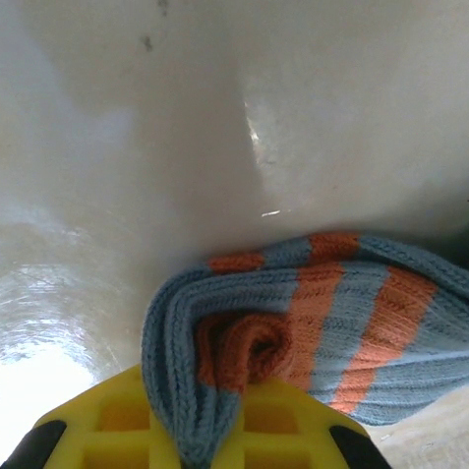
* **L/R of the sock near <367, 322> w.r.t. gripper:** right
